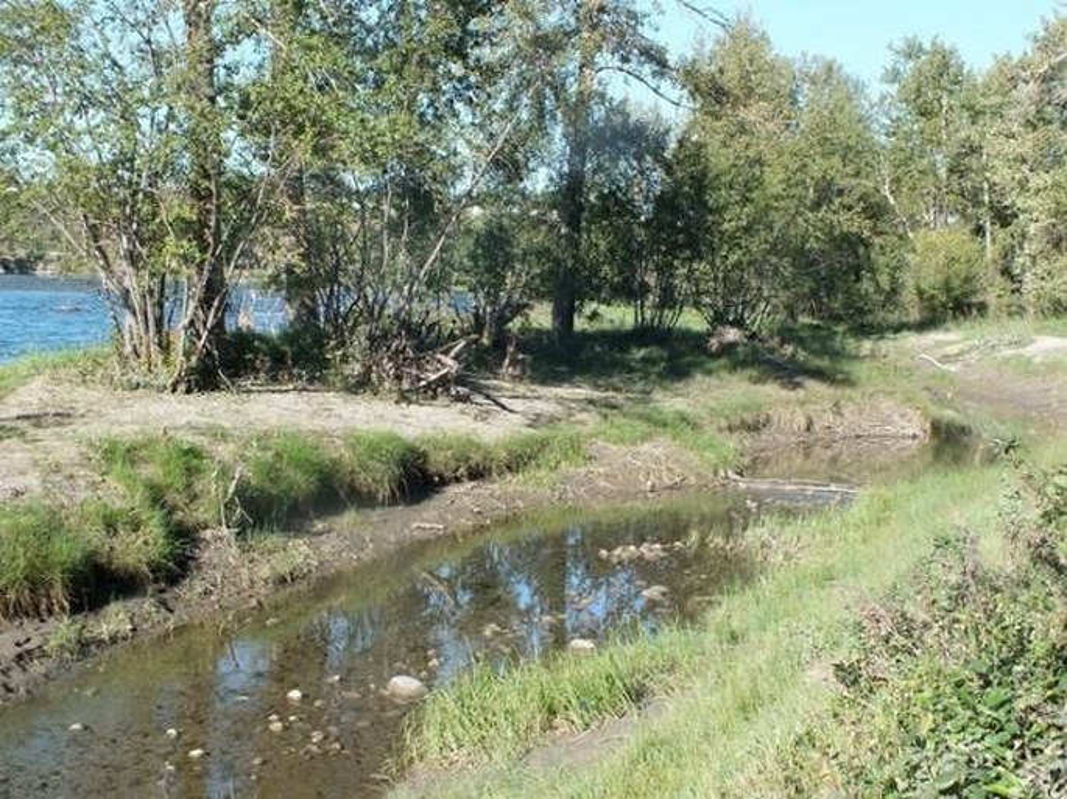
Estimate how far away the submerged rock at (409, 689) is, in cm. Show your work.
Edges: (384, 691), (427, 687)
True span ≈ 33.2 cm
Span in pixels = √((427 - 384)² + (691 - 687)²) = 43 px
Focal length ≈ 1220 px
Distance = focal length × true span / span in pixels = 1220 × 33.2 / 43 = 942.0 cm
